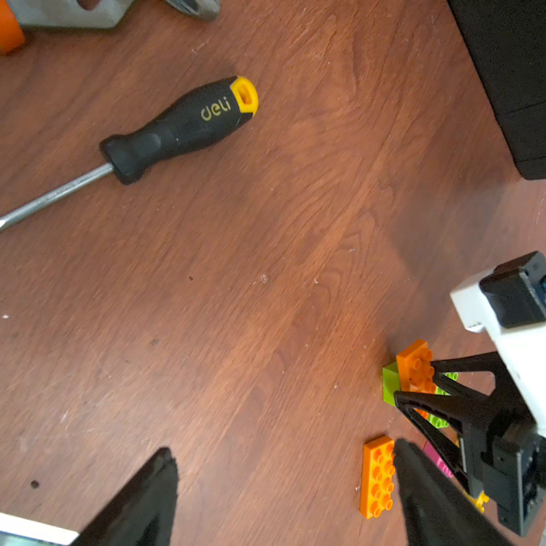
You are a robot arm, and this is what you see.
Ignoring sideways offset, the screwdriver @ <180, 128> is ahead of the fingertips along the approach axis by 4.4 in.
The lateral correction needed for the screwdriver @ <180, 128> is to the left.
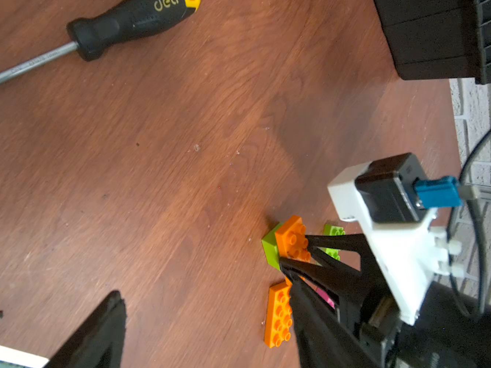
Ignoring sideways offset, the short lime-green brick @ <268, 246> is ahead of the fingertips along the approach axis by 5.1 in.
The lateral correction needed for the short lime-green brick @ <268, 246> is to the right.
